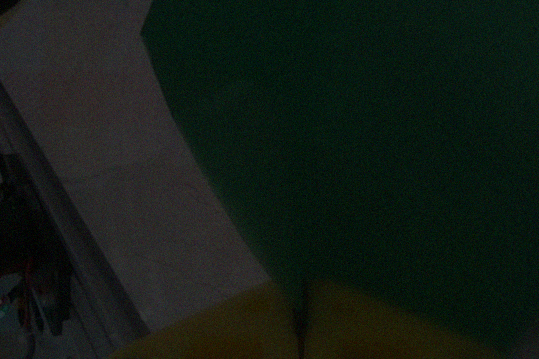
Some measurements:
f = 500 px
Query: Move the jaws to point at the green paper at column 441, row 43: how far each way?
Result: 2.7 cm right and 4.3 cm up.
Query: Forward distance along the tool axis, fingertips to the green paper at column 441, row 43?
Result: 2.6 cm.
